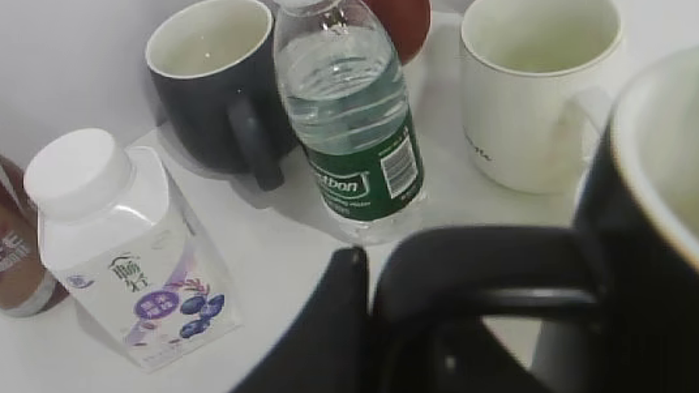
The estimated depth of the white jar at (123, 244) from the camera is 27.0 centimeters.
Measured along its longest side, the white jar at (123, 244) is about 12.2 centimeters.
